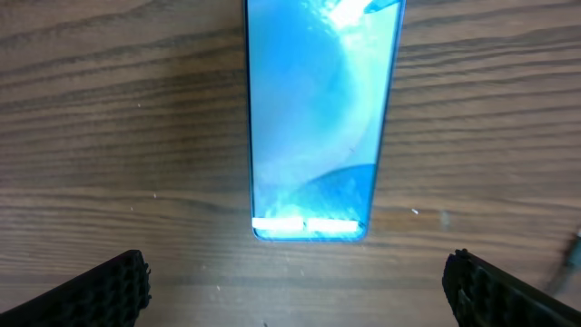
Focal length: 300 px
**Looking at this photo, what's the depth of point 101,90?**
16.1 centimetres

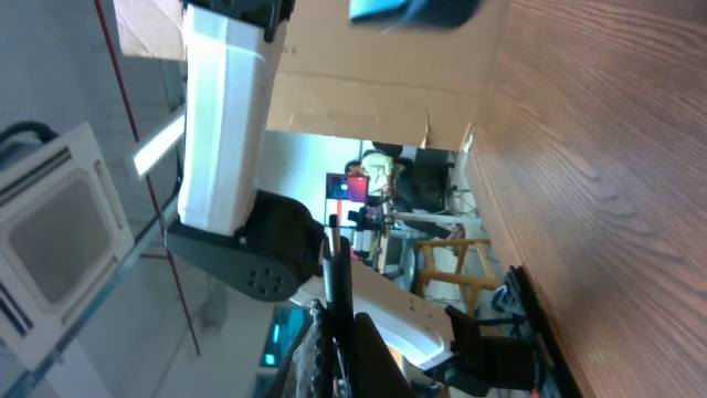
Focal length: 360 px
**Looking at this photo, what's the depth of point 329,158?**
359.2 centimetres

